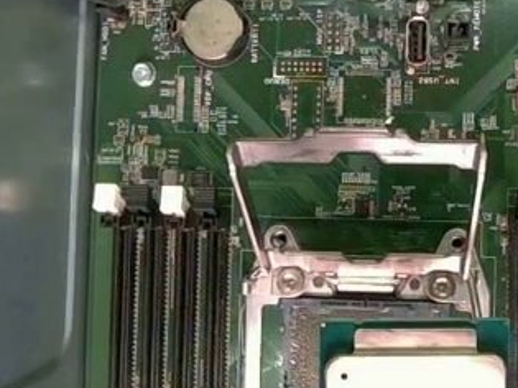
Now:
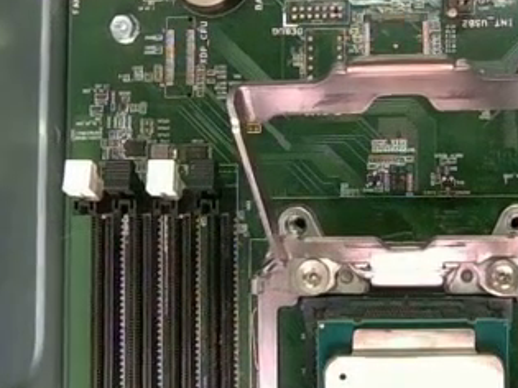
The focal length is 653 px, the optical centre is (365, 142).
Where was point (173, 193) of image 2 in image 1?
[181, 212]
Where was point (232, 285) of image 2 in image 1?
[226, 286]
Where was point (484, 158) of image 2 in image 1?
[432, 190]
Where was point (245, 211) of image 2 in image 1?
[238, 227]
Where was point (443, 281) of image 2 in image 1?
[394, 289]
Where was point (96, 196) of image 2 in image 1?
[118, 212]
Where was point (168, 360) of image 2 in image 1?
[172, 346]
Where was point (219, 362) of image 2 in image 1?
[213, 348]
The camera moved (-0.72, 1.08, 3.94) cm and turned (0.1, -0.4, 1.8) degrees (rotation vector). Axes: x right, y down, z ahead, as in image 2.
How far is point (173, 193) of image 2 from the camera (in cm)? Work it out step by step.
In image 1: (181, 212)
Lens distortion: small
Without the rotation = (181, 212) rotated by (-0.1, 0.4, -1.8) degrees = (188, 219)
Shift in y = 219 - 193 = 26 px
Pixels from centre = 219 - 142 = 77 px
Depth = (focal length * move down - pixels from centre * move ahead) / shift = (653 * 1.08 - 77 * 3.94) / 26 = (705.24 - 303.38) / 26 = 401.86 / 26 = 15.5 cm
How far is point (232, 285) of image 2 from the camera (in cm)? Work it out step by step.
In image 1: (226, 286)
Lens distortion: small
Without the rotation = (226, 286) rotated by (-0.1, 0.4, -1.8) degrees = (235, 291)
Shift in y = 291 - 285 = 6 px, too small to triangulate
Depth ~ 16.5 cm
